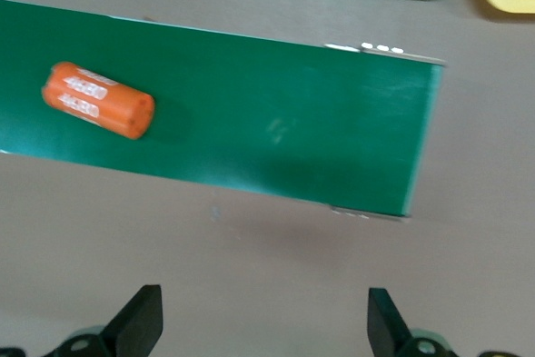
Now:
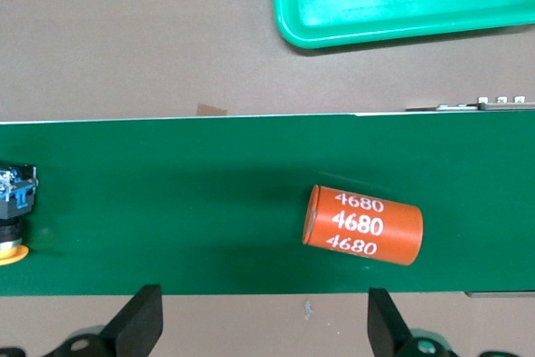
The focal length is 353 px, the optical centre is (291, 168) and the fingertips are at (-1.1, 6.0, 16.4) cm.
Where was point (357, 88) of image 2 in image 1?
[279, 25]
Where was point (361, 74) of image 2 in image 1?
[284, 13]
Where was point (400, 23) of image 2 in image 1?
out of view
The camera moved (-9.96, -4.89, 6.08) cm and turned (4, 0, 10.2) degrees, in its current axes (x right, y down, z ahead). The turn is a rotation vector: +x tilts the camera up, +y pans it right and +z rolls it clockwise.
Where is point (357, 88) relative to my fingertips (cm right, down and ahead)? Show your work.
Match in image 1: (279, 25)
Lens distortion: small
Without the rotation = (279, 25) rotated by (-4, 0, -10.2) degrees = (257, 57)
Disparity in x = 257 - 357 = -100 px
Pixels from centre = 257 - 291 = -34 px
Depth = (focal length * move right - pixels from centre * move ahead) / disparity = (353 * (-9.96) - (-34) * 6.08) / (-100) = (-3515.88 - (-206.72)) / (-100) = -3309.16 / (-100) = 33.1 cm
Right of the camera = (x - centre x) * depth / focal length = (357 - 291) * 33.1 / 353 = 6.2 cm
Down from the camera = (y - centre y) * depth / focal length = (88 - 168) * 33.1 / 353 = -7.5 cm
Offset = (right, down, depth) - fingertips = (6.2, -7.5, 33.1) - (-1.1, 6.0, 16.4) = (7.3, -13.5, 16.7) cm
Between the fingers? no
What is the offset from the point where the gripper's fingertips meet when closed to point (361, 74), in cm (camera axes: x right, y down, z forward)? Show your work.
Match in image 1: (284, 13)
Lens distortion: small
Without the rotation = (284, 13) rotated by (-4, 0, -10.2) degrees = (260, 45)
Disparity in x = 260 - 361 = -101 px
Pixels from centre = 260 - 291 = -31 px
Depth = (focal length * move right - pixels from centre * move ahead) / disparity = (353 * (-9.96) - (-31) * 6.08) / (-101) = (-3515.88 - (-188.48)) / (-101) = -3327.4 / (-101) = 32.9 cm
Right of the camera = (x - centre x) * depth / focal length = (361 - 291) * 32.9 / 353 = 6.5 cm
Down from the camera = (y - centre y) * depth / focal length = (74 - 168) * 32.9 / 353 = -8.8 cm
Offset = (right, down, depth) - fingertips = (6.5, -8.8, 32.9) - (-1.1, 6.0, 16.4) = (7.6, -14.8, 16.5) cm
Between the fingers? no
